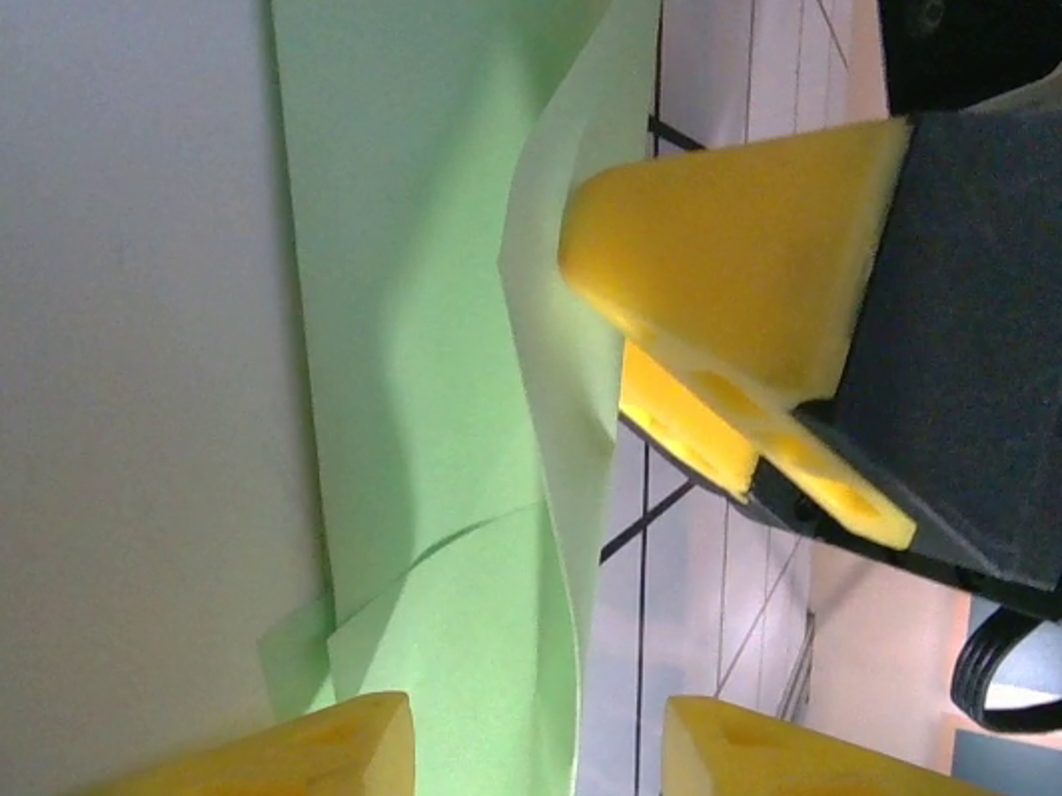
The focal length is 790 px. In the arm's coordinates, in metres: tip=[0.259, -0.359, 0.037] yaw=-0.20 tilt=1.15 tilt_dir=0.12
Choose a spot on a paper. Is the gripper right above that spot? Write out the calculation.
Paper: pixel (440, 86)
Going straight down, the gripper lands at: (355, 688)
Offset right in the picture ~ 0.023 m
Offset up in the picture ~ 0.080 m
Picture right, in the arm's axes = (cos(yaw), sin(yaw)) = (cos(-0.20), sin(-0.20)) = (0.980, -0.199)
Picture up, in the arm's axes = (-sin(yaw), cos(yaw)) = (0.199, 0.980)
Move = offset right * picture right + offset up * picture up = 0.023 * (0.980, -0.199) + 0.080 * (0.199, 0.980) = (0.038, 0.074) m
New position = tip + move = (0.259, -0.359) + (0.038, 0.074) = (0.297, -0.285) m
Distance to move = sqrt(0.038**2 + 0.074**2) = 0.083 m
Lined up (within 0.02 m)? 0.083 >= 0.02, so no
